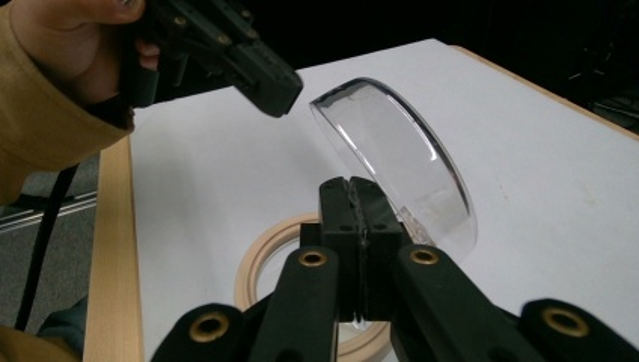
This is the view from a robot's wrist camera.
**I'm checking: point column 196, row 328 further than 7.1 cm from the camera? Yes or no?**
no

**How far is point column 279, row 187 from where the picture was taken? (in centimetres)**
About 31.7 cm from the camera.

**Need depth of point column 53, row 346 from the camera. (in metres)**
Roughly 0.268 m.

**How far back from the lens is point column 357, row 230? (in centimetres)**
7.8 cm or so.

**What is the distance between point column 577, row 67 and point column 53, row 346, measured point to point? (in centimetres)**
I get 165.6 cm.

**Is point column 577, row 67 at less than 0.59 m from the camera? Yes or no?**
no

